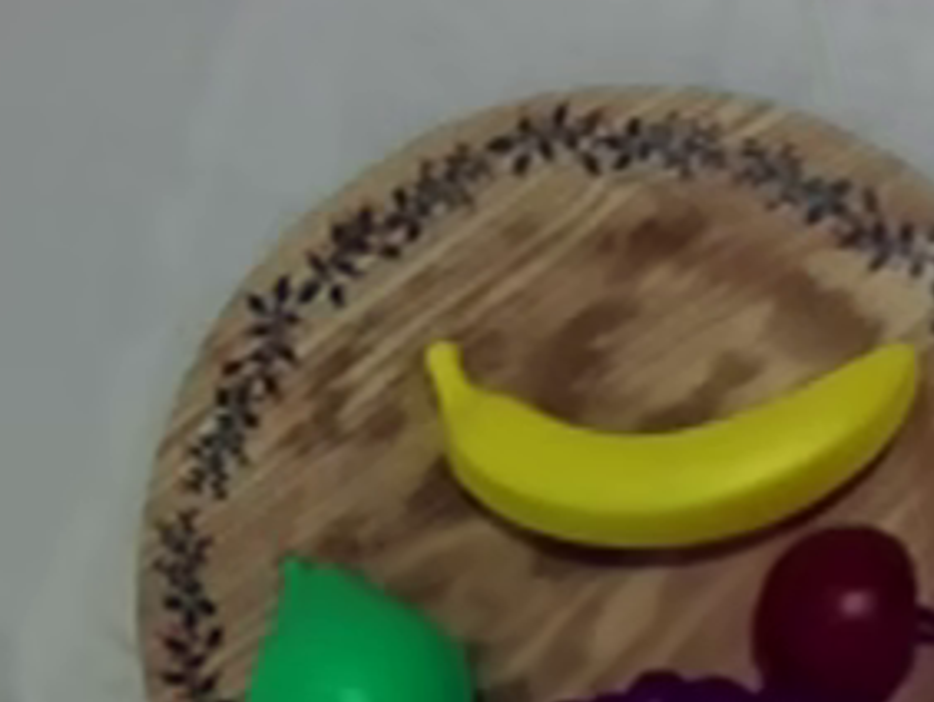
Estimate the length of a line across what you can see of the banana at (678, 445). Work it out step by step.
Physical size ≈ 13.1 cm
Endpoints: (448, 444), (882, 447)
Size in the image = √((882 − 448)² + (447 − 444)²) = 434 px
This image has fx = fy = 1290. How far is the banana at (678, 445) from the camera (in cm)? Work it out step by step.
Distance from the camera = focal length × physical size ÷ size in the image = 1290 × 13.1 ÷ 434 = 38.9 cm
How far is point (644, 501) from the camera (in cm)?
36.3
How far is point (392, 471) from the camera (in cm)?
43.0
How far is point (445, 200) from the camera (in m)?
0.43
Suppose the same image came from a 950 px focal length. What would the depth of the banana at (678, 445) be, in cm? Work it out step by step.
Distance from the camera = focal length × physical size ÷ size in the image = 950 × 13.1 ÷ 434 = 28.7 cm
